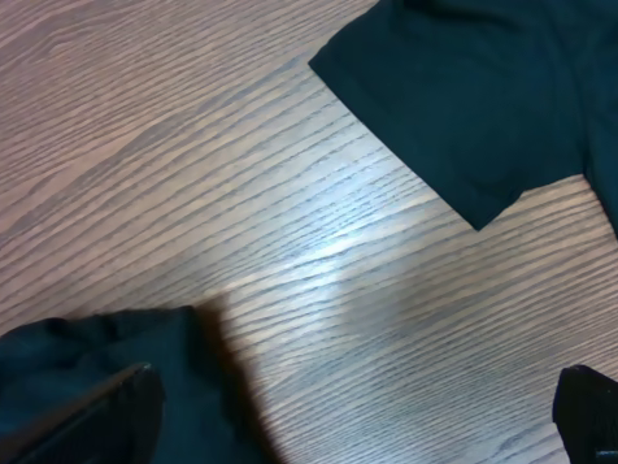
For a straight-on approach to the black garment at (519, 92), shift the end effector 0.102 meters right and 0.041 meters up.
For a straight-on approach to the sleeve, shift the end effector 0.054 meters right and 0.054 meters up.
The range from the camera to the cloth at (20, 376) is 0.283 meters.
The left/right displacement of the cloth at (20, 376) relative to the tool tip is 0.231 meters left.
